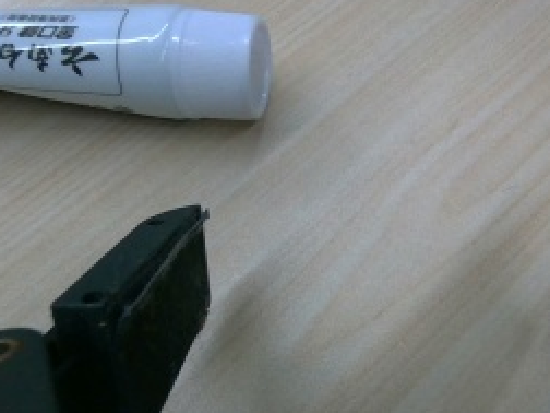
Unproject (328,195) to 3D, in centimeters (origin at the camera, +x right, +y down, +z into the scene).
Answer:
(1.4, -0.3, 12.3)

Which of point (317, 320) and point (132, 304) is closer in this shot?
point (132, 304)

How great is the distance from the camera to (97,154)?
0.458ft

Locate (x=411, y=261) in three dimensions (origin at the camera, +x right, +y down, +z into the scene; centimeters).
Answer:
(3.4, 1.3, 11.3)

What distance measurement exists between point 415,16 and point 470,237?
75 mm

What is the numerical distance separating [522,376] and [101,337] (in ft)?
0.284

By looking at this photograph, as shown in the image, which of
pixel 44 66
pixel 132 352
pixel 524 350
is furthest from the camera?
pixel 44 66

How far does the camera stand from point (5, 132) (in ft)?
0.484

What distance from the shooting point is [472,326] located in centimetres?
10.5

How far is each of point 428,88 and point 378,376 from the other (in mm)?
81

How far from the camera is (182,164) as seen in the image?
134 millimetres

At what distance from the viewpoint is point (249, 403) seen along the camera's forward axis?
106 mm

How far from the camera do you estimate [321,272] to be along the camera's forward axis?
0.116 metres

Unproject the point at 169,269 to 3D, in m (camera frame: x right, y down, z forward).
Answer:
(-0.016, 0.010, 0.079)

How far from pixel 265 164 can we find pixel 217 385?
5.6 centimetres

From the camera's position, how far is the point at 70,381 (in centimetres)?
6.7

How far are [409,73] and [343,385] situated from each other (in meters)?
0.089

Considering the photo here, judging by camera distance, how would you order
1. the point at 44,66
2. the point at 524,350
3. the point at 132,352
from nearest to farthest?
the point at 132,352, the point at 524,350, the point at 44,66

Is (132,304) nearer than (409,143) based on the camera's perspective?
Yes

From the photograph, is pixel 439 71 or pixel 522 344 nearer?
pixel 522 344

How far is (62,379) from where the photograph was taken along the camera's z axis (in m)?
0.066

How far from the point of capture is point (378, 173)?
0.124 meters
